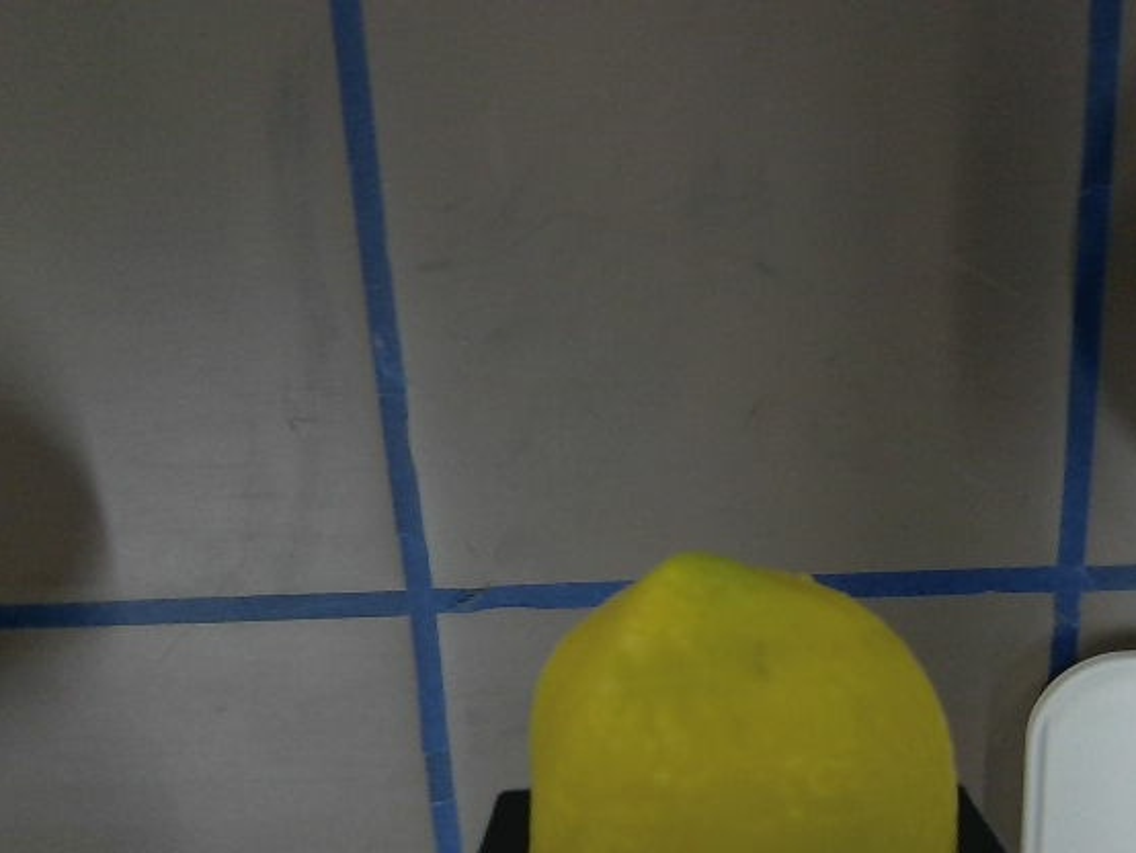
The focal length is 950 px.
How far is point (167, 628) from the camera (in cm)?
35.4
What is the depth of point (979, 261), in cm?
31.7
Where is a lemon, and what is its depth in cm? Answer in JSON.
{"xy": [743, 767], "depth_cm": 13.6}
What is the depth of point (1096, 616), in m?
0.35
